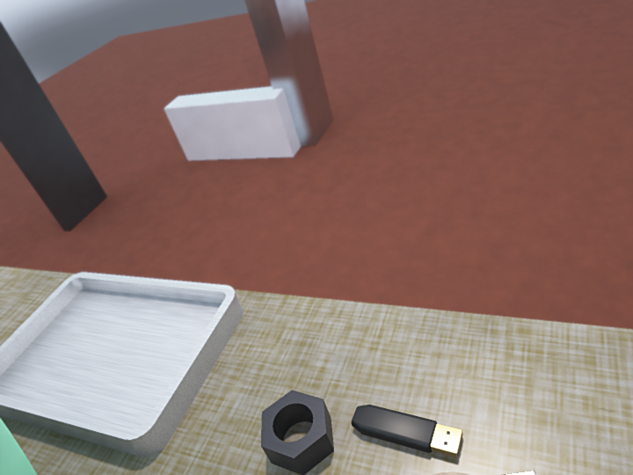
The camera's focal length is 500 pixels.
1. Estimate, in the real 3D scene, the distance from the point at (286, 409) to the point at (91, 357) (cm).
15.6
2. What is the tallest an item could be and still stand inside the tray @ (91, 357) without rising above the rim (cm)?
1.2
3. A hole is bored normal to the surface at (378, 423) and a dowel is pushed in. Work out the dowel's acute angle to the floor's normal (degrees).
0
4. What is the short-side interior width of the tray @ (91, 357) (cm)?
10.1
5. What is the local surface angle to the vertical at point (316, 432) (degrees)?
89
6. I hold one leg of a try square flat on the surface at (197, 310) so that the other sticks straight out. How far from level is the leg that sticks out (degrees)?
90
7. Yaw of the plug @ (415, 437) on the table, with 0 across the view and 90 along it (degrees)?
24
